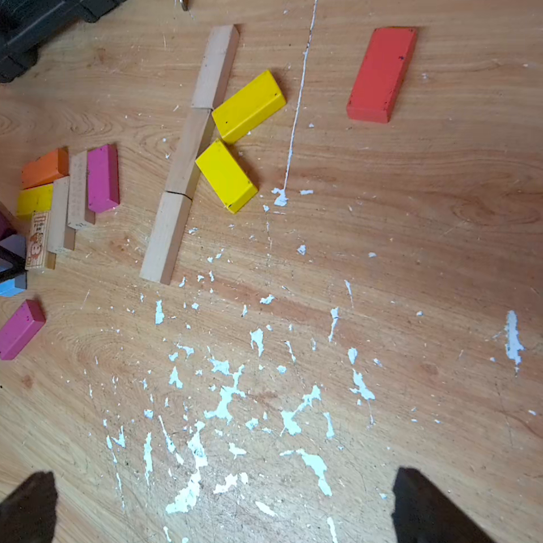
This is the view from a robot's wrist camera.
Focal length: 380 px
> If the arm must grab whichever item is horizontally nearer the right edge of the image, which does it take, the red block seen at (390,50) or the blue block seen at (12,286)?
the red block
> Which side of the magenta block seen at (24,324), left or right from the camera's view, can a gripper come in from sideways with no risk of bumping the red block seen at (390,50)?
left
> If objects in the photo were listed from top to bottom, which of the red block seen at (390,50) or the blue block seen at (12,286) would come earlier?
the red block
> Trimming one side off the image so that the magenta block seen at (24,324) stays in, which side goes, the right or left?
right
